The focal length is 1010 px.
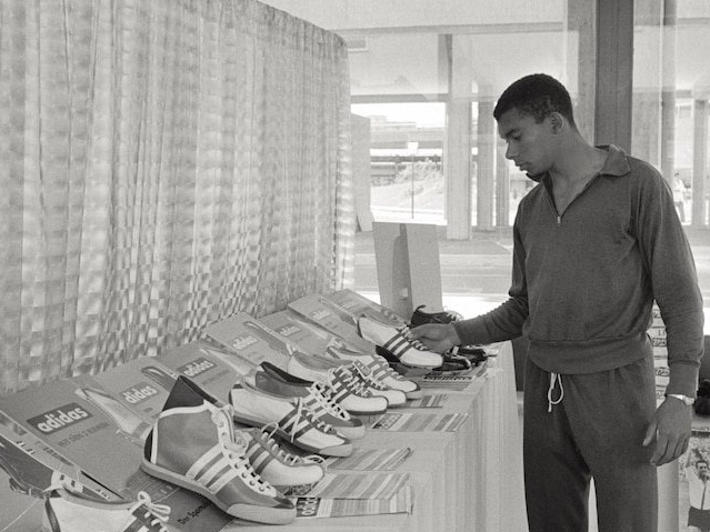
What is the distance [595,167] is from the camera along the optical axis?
87.6 inches

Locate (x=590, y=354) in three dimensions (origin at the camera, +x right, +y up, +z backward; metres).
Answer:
(0.52, -0.20, -2.19)

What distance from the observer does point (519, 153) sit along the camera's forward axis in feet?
7.34

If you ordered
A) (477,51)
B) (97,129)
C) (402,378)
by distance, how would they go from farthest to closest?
(477,51) → (402,378) → (97,129)

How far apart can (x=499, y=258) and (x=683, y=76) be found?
0.94 meters

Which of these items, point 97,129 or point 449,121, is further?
point 449,121

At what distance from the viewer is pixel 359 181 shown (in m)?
3.91

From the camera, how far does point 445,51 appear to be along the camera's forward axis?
378 cm

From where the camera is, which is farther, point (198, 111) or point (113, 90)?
point (198, 111)

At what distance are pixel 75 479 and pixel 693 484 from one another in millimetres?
2437

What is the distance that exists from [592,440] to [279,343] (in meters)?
0.77

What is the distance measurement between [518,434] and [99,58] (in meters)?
1.84

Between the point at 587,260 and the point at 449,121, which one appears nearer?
the point at 587,260

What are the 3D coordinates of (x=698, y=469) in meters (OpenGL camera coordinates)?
(1.14, -0.67, -3.28)

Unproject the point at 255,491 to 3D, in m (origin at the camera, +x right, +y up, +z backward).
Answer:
(-0.14, -0.32, -1.44)

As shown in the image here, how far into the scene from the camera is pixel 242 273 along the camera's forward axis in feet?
9.13

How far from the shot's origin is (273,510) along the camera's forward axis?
56.2 inches

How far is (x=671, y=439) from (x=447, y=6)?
7.08 ft

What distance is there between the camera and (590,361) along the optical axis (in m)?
2.19

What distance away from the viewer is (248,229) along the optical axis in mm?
2796

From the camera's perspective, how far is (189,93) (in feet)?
7.83

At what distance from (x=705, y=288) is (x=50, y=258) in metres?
2.56

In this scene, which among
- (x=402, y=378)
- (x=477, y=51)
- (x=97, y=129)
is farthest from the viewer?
(x=477, y=51)
